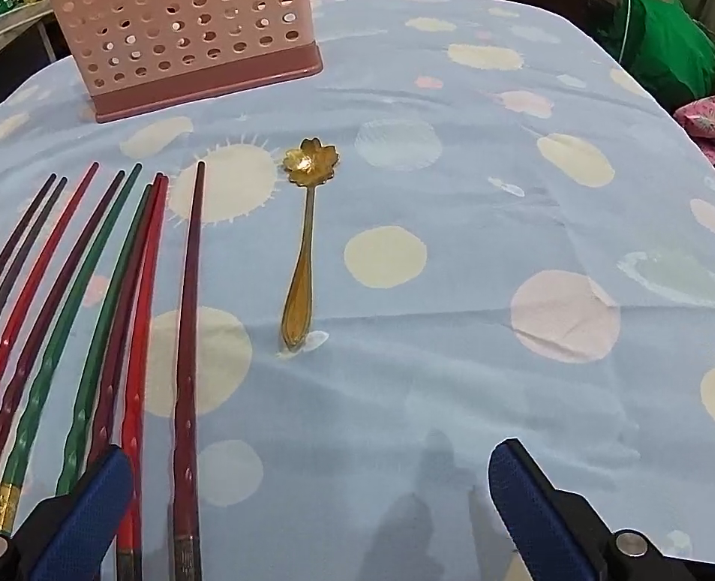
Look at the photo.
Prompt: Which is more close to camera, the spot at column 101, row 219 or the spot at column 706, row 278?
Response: The spot at column 706, row 278.

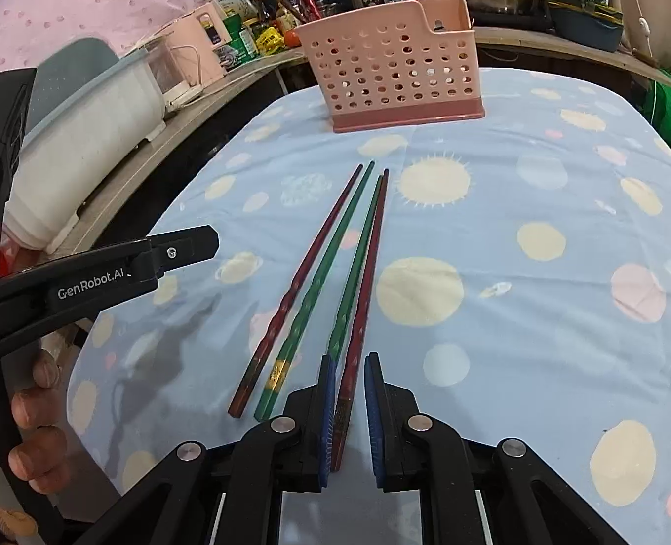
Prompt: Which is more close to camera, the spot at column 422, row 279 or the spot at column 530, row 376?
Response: The spot at column 530, row 376.

